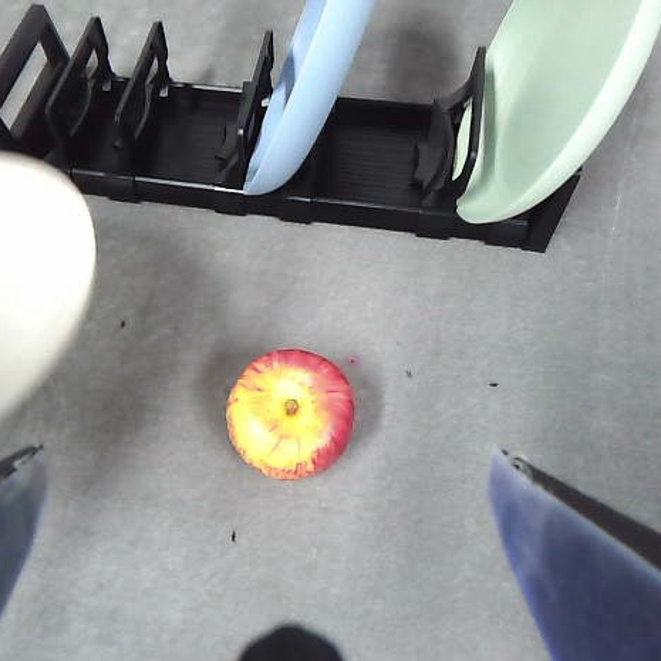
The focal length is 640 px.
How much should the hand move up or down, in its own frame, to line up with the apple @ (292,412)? Move 8.8cm down.
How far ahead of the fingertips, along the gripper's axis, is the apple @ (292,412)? Looks like 18.8cm.
